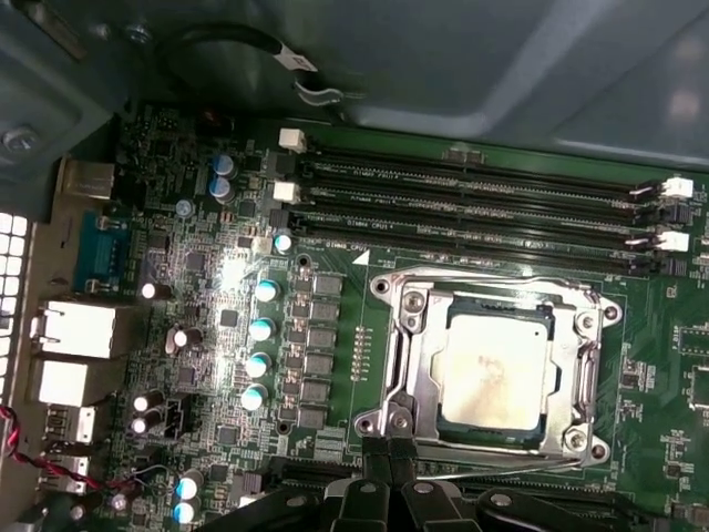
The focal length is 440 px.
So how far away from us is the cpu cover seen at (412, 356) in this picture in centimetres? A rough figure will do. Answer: ~17 centimetres.
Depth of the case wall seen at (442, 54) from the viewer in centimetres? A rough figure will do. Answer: ~13 centimetres.
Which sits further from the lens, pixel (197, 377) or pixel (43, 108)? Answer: Pixel (197, 377).
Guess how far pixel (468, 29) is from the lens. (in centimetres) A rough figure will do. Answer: ~12 centimetres.
